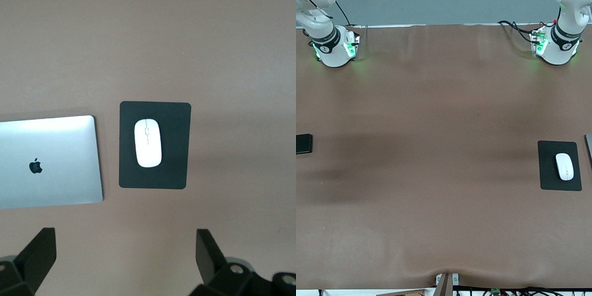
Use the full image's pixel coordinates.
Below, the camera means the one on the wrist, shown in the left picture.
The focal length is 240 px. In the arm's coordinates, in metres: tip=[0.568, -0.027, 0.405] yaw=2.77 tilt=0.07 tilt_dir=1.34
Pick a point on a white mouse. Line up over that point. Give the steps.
White mouse: pixel (148, 142)
Spot straight below the gripper: (134, 149)
Offset right in the picture ≈ 0.031 m
Offset up in the picture ≈ 0.019 m
Picture right, in the arm's axes = (cos(yaw), sin(yaw)) = (cos(2.77), sin(2.77)) = (-0.932, 0.363)
Picture up, in the arm's axes = (-sin(yaw), cos(yaw)) = (-0.363, -0.932)
Move = offset right * picture right + offset up * picture up = 0.031 * (-0.932, 0.363) + 0.019 * (-0.363, -0.932) = (-0.036, -0.006) m
Target = tip + move = (0.568, -0.027) + (-0.036, -0.006) = (0.532, -0.033) m
Length of the move = sqrt((-0.036)^2 + (-0.006)^2) = 0.036 m
Lined up already (within 0.02 m)? 0.036 >= 0.02, so no
